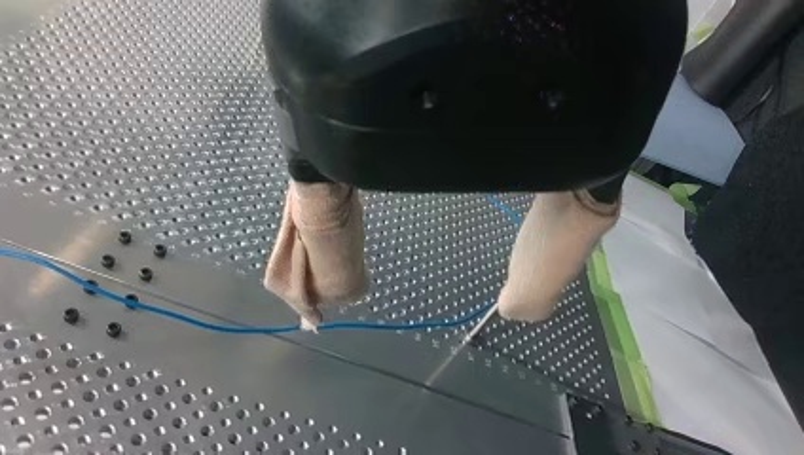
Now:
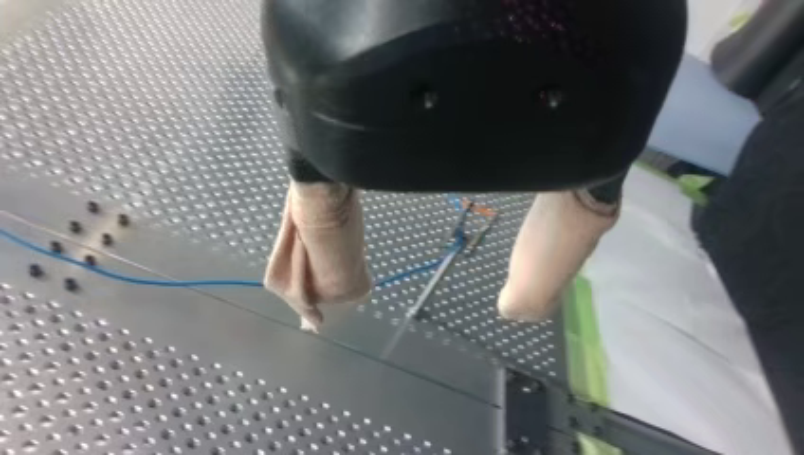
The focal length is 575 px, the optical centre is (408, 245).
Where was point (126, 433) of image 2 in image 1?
out of view
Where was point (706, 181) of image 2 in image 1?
[694, 189]
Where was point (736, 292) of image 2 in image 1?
[739, 299]
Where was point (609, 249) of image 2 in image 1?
[626, 261]
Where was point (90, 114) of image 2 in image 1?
[103, 131]
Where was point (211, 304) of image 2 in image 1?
[269, 343]
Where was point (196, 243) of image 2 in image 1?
[243, 275]
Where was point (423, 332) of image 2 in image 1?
[482, 360]
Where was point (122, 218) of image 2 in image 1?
[158, 250]
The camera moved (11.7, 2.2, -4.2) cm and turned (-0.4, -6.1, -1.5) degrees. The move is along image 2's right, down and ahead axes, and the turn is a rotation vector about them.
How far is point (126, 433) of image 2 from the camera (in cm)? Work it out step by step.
Match in image 1: out of view, so can't triangulate
Depth ≈ 43.6 cm
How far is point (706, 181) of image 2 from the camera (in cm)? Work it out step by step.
Match in image 1: (694, 189)
Lens distortion: small
Without the rotation = (694, 189) rotated by (0.4, 6.1, 1.5) degrees = (777, 190)
Disparity in x = 777 - 706 = 71 px
Pixels from centre = 777 - 408 = 369 px
Depth = (focal length · move right - pixels from centre · move ahead) / disparity = (575 · 11.7 - 369 · (-4.2)) / 71 = (6727.5 - (-1549.8)) / 71 = 8277.3 / 71 = 116.6 cm
